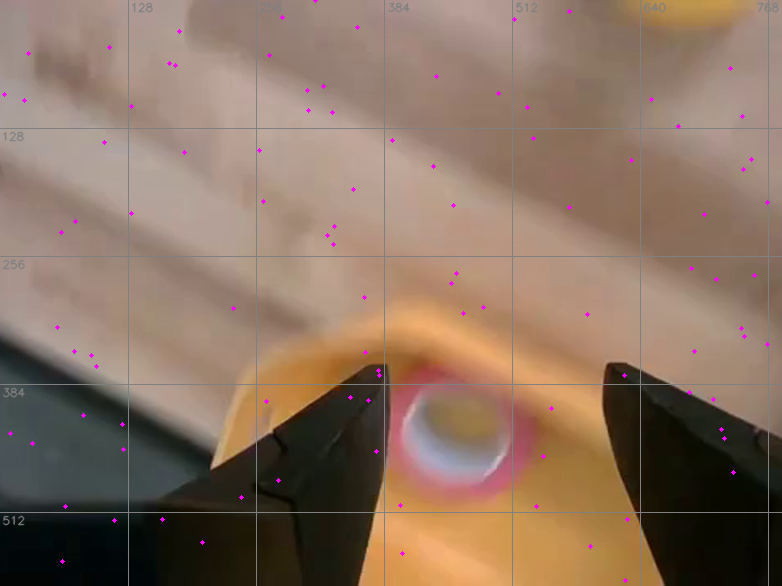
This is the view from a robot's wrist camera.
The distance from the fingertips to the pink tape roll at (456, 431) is 13 centimeters.
